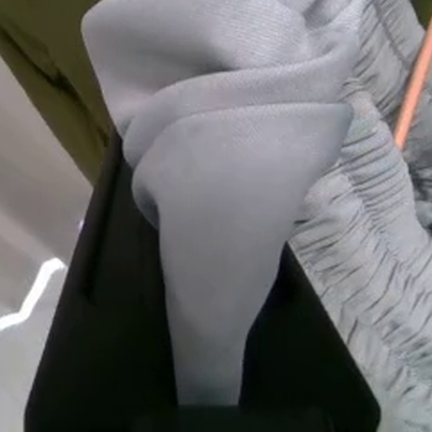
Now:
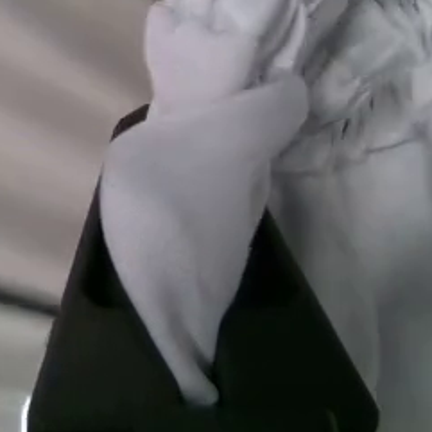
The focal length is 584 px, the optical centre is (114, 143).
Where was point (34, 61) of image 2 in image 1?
out of view
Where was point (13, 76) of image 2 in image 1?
out of view
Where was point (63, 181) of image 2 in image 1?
out of view
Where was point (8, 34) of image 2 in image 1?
out of view
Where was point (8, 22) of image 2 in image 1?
out of view
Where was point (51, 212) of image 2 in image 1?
out of view
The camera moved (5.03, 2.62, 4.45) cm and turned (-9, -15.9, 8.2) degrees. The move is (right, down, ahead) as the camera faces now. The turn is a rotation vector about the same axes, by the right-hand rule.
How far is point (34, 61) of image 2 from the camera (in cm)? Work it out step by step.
Same point in image 1: out of view, so can't triangulate
Depth ≈ 105.6 cm
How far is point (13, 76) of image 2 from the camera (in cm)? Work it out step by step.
Same point in image 1: out of view, so can't triangulate
Depth ≈ 105.2 cm
